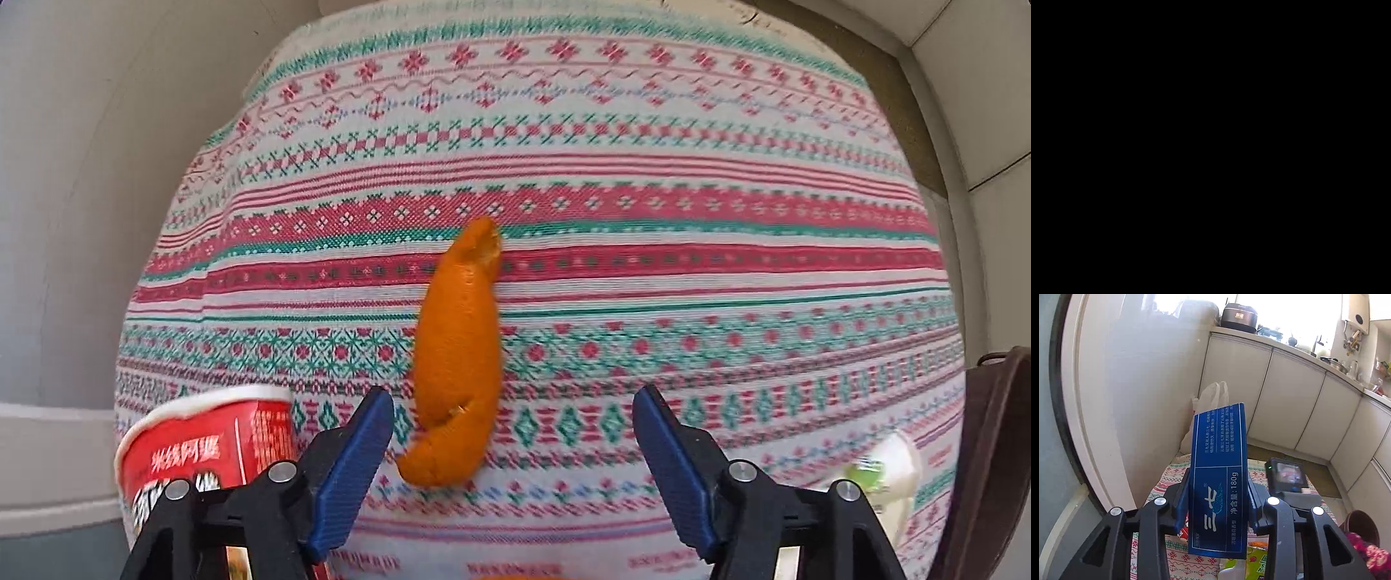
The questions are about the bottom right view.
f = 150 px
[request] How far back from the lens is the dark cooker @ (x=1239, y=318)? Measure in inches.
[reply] 29in
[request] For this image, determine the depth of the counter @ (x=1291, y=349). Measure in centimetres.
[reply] 75cm
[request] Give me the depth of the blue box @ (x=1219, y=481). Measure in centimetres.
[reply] 10cm
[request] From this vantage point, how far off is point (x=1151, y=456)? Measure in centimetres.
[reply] 58cm
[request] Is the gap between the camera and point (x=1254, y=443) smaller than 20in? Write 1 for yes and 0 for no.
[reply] 0
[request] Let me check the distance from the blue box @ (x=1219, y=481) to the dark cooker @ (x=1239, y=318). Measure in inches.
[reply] 40in
